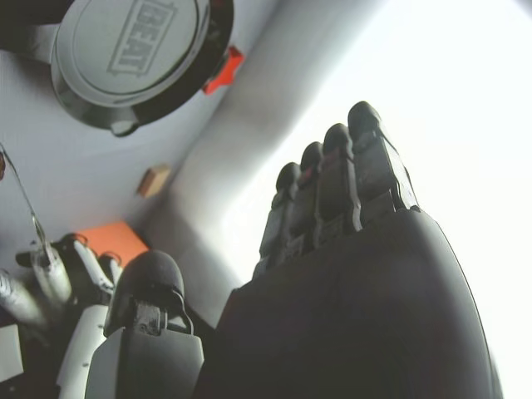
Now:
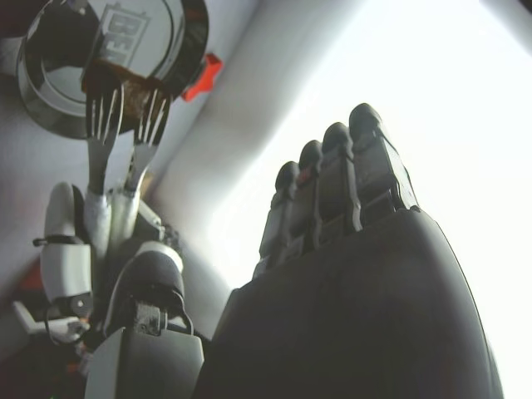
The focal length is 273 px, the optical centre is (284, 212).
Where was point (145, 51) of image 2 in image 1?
[170, 43]
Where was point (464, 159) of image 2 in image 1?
[485, 157]
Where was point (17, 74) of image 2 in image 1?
[51, 62]
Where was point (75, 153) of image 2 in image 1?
[98, 142]
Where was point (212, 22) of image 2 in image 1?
[235, 15]
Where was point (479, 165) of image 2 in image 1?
[501, 164]
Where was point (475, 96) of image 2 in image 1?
[500, 93]
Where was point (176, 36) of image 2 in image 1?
[201, 27]
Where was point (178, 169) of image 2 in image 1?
[194, 162]
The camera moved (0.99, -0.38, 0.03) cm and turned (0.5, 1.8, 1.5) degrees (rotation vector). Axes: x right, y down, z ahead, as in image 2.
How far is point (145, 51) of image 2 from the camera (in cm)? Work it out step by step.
Same point in image 1: (170, 43)
Lens distortion: small
Corrected for the turn = (170, 43) rotated by (-0.5, -1.8, -1.5) degrees = (156, 47)
Shift in x = 156 - 145 = 11 px
Pixels from centre = 156 - 284 = -128 px
Depth = (focal length × move right - pixels from centre × move ahead) / shift = (273 × 0.99 - (-128) × 0.03) / 11 = (270.27 - (-3.84)) / 11 = 274.11 / 11 = 24.9 cm
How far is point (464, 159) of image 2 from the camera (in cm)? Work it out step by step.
Same point in image 1: (485, 157)
Lens distortion: small
Corrected for the turn = (485, 157) rotated by (-0.5, -1.8, -1.5) degrees = (470, 156)
Shift in x = 470 - 464 = 6 px, too small to triangulate
Depth ≈ 35.1 cm
